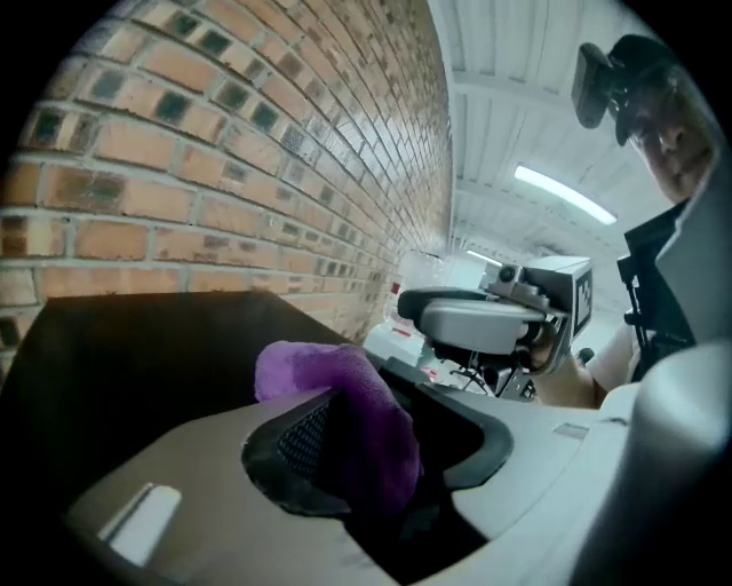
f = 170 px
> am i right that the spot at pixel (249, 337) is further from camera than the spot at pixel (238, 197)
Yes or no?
no
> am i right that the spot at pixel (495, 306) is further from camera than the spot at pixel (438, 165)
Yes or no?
no
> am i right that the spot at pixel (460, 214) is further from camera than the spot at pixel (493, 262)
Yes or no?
no
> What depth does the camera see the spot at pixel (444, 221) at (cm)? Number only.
230.2
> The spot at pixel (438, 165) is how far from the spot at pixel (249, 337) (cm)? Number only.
152.1
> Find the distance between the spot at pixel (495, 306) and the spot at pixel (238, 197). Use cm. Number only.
37.7
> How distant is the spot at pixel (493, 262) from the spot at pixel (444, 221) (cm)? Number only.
285.6
